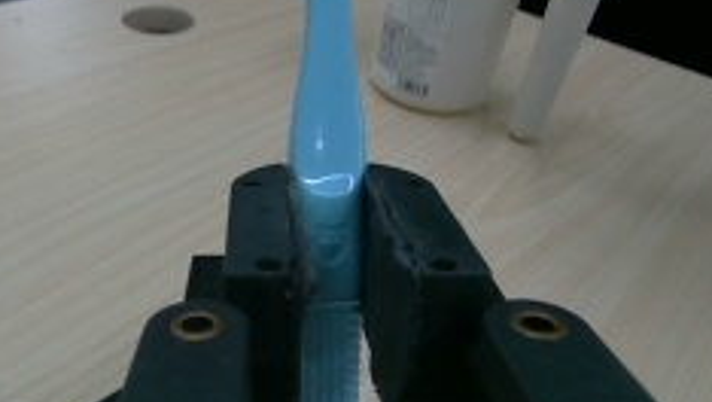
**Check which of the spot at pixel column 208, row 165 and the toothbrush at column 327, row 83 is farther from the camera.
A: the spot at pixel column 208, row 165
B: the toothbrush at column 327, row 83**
A

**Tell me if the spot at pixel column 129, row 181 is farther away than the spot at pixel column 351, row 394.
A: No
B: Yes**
B

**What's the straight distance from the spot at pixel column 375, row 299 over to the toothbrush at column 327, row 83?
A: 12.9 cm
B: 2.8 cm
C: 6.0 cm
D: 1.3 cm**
B

